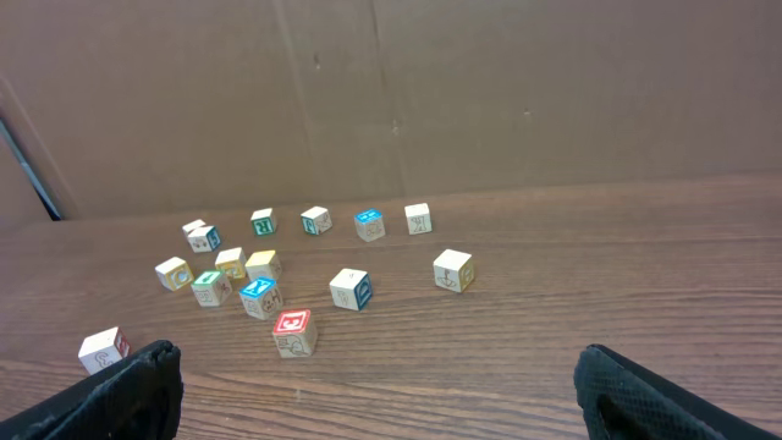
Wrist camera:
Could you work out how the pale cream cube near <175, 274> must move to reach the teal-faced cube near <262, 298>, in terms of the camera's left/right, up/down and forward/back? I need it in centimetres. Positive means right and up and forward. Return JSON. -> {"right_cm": 14.1, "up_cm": -1.2, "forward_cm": -9.3}
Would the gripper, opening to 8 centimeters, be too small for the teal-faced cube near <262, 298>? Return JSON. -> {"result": false}
